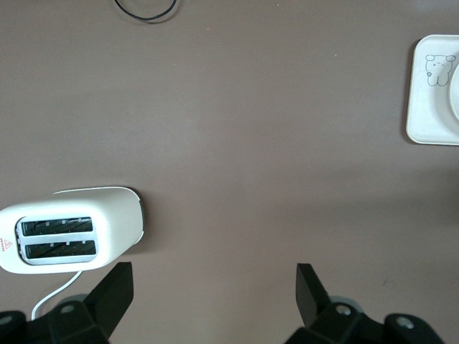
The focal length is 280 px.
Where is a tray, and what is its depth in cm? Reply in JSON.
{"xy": [430, 107], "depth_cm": 57.6}
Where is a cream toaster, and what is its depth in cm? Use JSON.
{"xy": [72, 231], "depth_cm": 50.7}
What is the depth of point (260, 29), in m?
0.583
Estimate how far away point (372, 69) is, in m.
0.580
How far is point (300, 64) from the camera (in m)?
0.586
